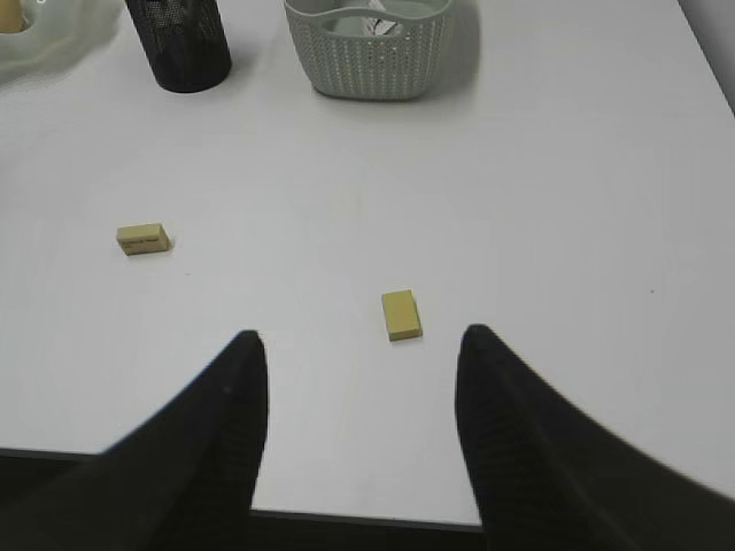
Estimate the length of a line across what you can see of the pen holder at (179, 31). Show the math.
Physical size: about 7.4 cm
Opposite edges: (145, 50), (223, 29)
Size in the image = sqrt((223 - 145)^2 + (50 - 29)^2) = 81 px
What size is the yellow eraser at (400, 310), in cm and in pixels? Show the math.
Physical size: about 3.3 cm
Opposite edges: (398, 291), (405, 338)
Size in the image = sqrt((405 - 398)^2 + (338 - 291)^2) = 48 px
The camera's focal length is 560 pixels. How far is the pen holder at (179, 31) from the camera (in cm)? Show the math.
Distance from the camera = focal length * physical size / size in the image = 560 * 7.4 / 81 = 51.2 cm
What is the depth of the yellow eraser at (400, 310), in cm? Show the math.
Distance from the camera = focal length * physical size / size in the image = 560 * 3.3 / 48 = 38.5 cm
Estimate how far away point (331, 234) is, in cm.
43.1
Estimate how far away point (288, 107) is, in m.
0.53
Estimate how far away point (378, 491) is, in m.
0.32
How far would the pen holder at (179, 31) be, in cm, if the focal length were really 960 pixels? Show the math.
Distance from the camera = focal length * physical size / size in the image = 960 * 7.4 / 81 = 87.7 cm
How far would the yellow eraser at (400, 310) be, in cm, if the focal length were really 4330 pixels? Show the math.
Distance from the camera = focal length * physical size / size in the image = 4330 * 3.3 / 48 = 297.7 cm
